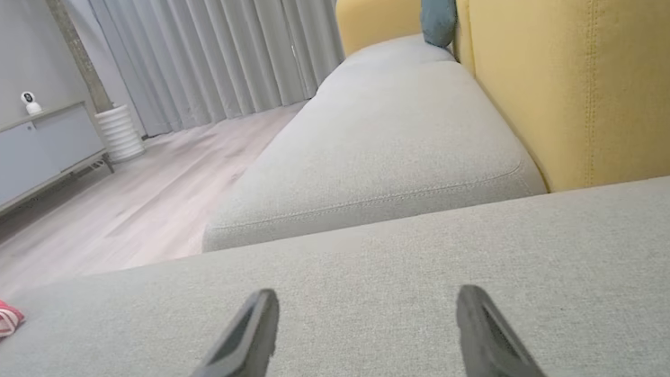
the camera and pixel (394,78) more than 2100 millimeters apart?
nope

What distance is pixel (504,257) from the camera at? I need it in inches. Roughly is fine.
Somewhere near 14 inches.

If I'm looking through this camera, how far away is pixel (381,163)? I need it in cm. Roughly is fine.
Estimated at 73 centimeters.

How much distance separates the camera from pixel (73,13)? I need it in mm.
Estimated at 3764 millimeters.

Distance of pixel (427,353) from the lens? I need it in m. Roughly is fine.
Somewhere near 0.27 meters.

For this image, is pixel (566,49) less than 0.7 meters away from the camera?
yep

